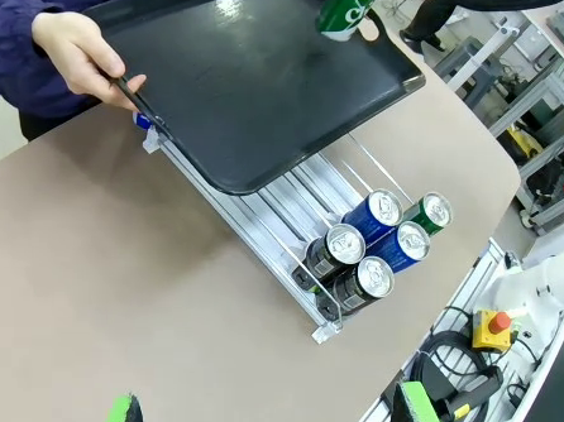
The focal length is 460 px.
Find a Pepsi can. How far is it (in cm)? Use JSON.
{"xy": [406, 247], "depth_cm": 53.8}
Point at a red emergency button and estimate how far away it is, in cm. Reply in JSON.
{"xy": [500, 322], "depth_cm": 79.8}
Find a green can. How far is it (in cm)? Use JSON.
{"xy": [431, 212], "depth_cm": 56.9}
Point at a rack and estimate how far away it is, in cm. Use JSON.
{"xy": [294, 210], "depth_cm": 67.1}
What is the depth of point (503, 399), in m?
0.85
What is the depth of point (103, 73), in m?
0.43
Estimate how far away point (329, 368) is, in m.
0.61
